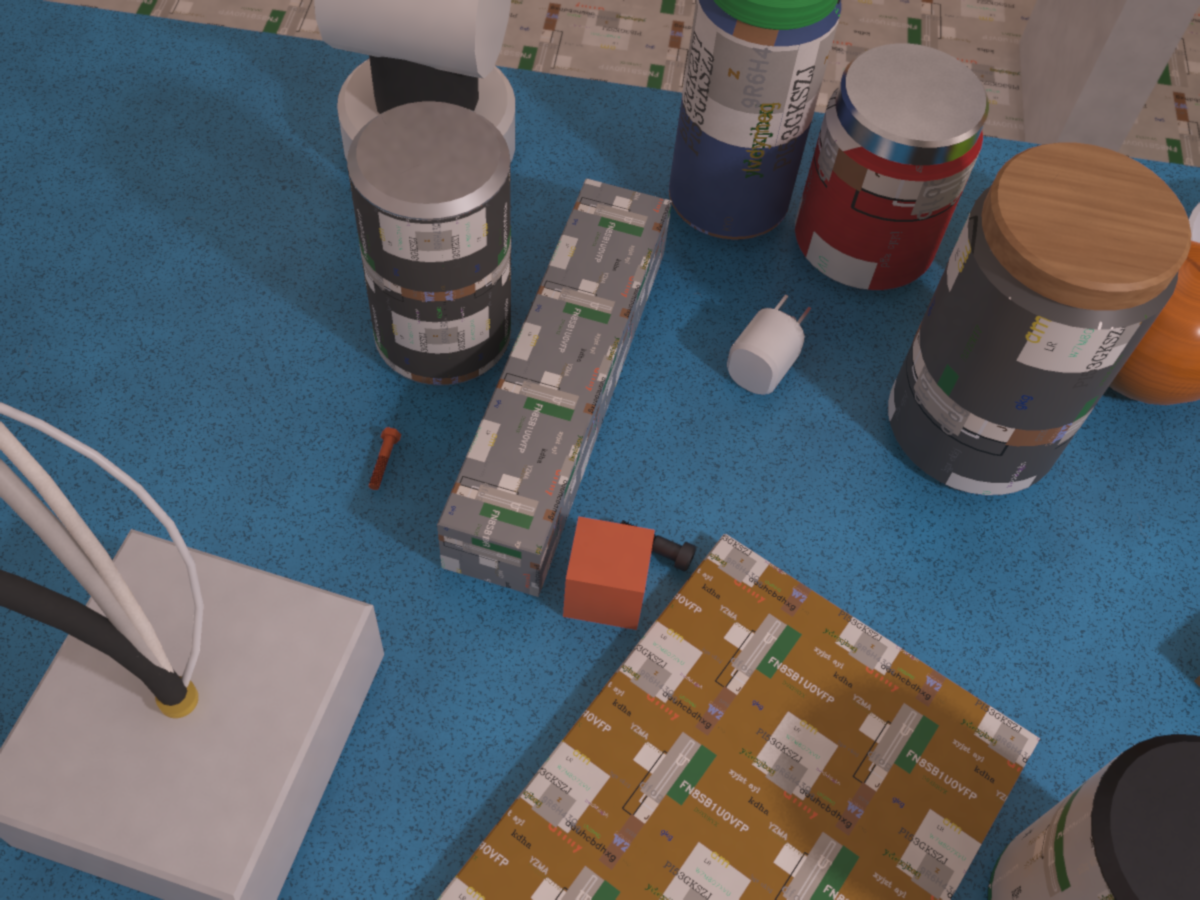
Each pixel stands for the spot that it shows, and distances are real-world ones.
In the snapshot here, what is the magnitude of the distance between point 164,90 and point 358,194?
0.838 ft

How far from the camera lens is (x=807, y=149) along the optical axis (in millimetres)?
689

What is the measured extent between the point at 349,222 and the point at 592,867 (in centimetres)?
35.0

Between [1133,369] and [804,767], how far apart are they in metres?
0.244

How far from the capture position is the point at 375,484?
552 mm

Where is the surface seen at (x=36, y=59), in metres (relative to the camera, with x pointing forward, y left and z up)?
(0.692, 0.315, 0.218)

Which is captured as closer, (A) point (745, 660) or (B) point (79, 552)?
(B) point (79, 552)

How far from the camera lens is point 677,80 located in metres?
1.912

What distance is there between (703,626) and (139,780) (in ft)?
0.739

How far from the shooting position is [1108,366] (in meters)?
0.490

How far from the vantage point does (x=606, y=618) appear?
52.3 centimetres

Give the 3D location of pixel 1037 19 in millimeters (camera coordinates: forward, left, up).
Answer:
(1914, -675, 665)

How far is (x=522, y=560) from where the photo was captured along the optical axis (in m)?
0.508

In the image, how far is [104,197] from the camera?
2.101 ft

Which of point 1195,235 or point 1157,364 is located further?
point 1195,235

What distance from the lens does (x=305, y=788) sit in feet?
1.490

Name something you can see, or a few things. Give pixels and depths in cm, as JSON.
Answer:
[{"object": "block", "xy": [607, 573], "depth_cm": 50.1}, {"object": "can", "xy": [435, 239], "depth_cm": 49.9}]

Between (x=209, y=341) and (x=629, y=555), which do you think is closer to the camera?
(x=629, y=555)
